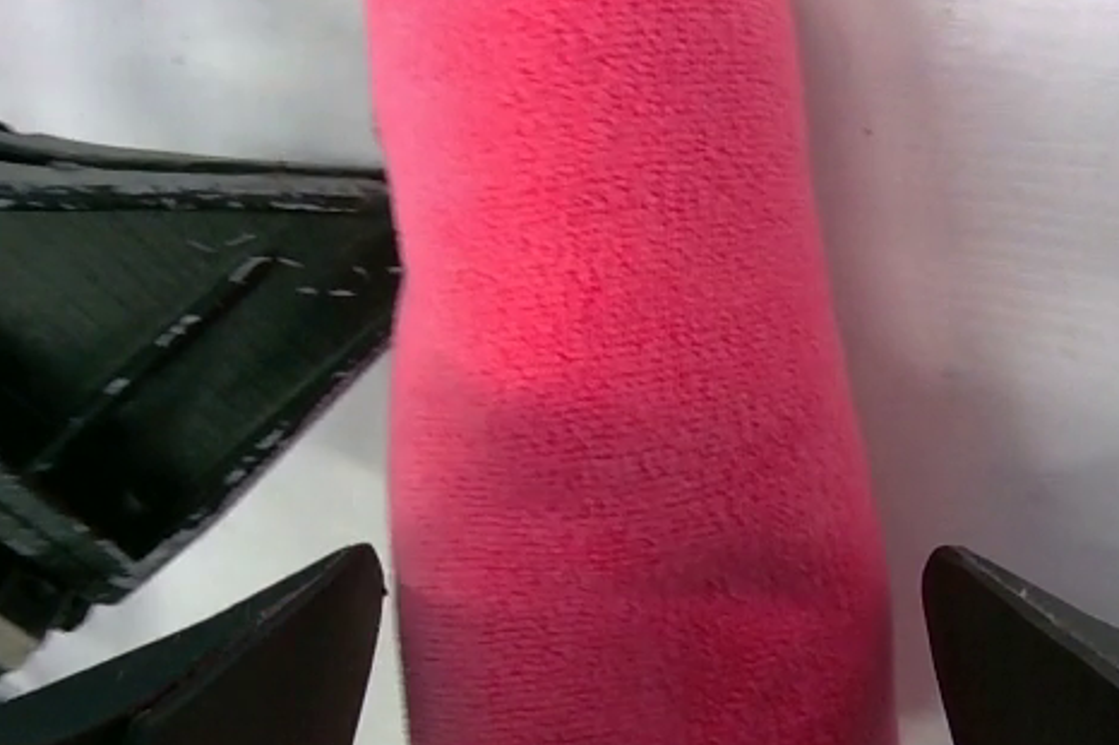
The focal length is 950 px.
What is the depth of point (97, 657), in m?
0.39
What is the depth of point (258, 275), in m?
0.15
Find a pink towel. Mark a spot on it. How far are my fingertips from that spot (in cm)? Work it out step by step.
Where the fingertips would meet: pixel (651, 568), depth ≈ 14.9 cm
Pink towel: pixel (637, 537), depth ≈ 11.5 cm
Forward = object depth − fingertip depth = 11.5 − 14.9 = -3.4 cm
Right of the fingertips ≈ -0.1 cm
Down from the fingertips ≈ -0.8 cm
Total distance = √(forward² + right² + down²) = √((-3.4)² + (-0.1)² + (-0.8)²) = 3.5 cm
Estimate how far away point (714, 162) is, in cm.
11.7
